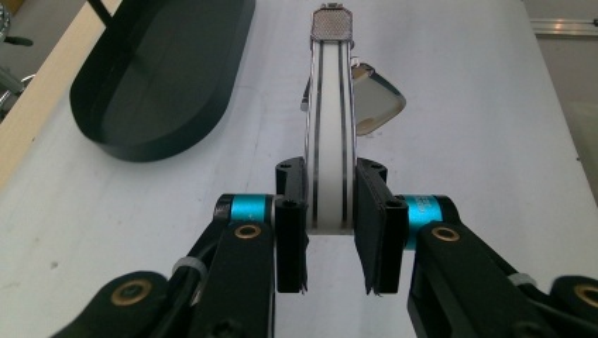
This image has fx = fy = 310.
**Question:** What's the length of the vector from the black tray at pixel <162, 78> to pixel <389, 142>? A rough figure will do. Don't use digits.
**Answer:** twenty-five centimetres

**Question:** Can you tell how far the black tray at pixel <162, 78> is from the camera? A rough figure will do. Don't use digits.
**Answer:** thirty-four centimetres

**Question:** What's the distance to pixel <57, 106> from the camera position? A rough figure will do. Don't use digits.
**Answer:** thirty-four centimetres

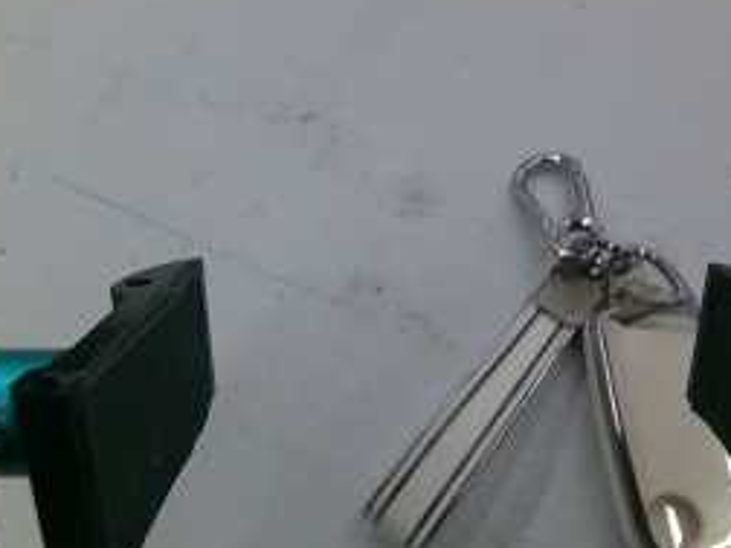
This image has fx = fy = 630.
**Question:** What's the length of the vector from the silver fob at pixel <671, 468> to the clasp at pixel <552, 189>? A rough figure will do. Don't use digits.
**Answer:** nine centimetres

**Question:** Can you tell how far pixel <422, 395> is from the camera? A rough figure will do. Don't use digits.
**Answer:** eighteen centimetres

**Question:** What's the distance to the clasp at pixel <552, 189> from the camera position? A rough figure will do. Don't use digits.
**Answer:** twenty centimetres

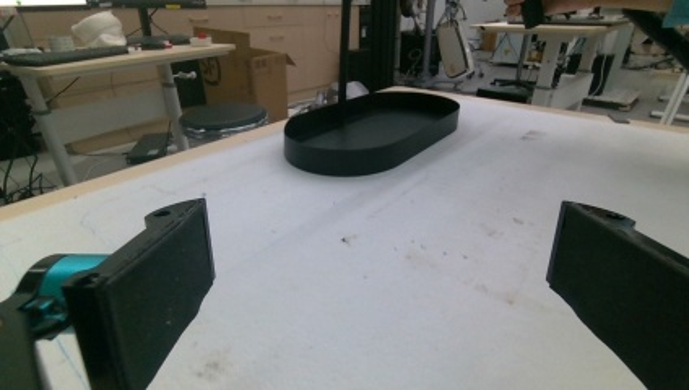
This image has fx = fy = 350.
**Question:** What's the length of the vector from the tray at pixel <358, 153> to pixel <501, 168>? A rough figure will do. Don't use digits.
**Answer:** sixteen centimetres

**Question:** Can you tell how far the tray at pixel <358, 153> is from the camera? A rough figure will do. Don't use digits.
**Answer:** thirty-six centimetres

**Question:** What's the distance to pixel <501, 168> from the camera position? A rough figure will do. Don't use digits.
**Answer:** thirty-nine centimetres

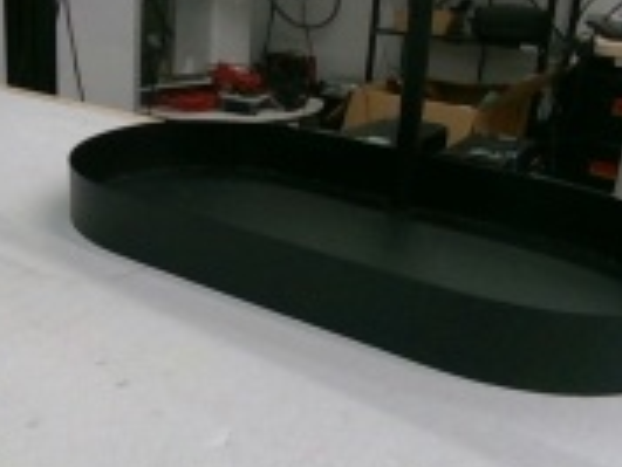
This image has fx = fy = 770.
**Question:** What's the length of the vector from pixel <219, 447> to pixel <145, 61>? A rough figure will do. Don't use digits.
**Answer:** three hundred centimetres

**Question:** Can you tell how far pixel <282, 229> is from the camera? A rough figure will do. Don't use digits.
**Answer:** thirty-eight centimetres

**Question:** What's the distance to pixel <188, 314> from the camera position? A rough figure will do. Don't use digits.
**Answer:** twenty-nine centimetres

